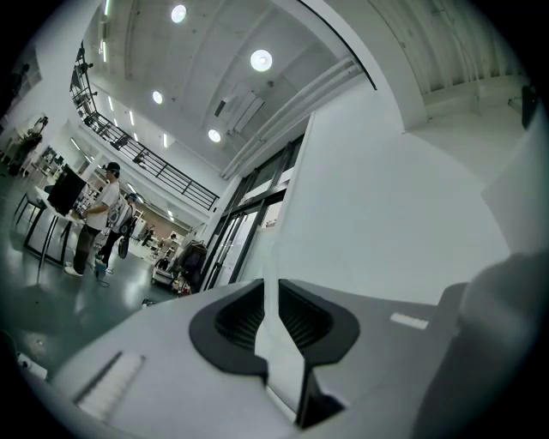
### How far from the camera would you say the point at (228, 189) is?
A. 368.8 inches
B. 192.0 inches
B.

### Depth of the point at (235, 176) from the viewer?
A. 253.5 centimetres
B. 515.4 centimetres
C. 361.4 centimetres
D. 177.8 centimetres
B.

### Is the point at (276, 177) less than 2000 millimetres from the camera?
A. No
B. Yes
A.

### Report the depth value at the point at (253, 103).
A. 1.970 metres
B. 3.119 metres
B.

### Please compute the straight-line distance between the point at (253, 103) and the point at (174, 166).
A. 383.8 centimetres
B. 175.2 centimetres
A.

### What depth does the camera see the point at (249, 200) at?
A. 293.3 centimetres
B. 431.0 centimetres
A.

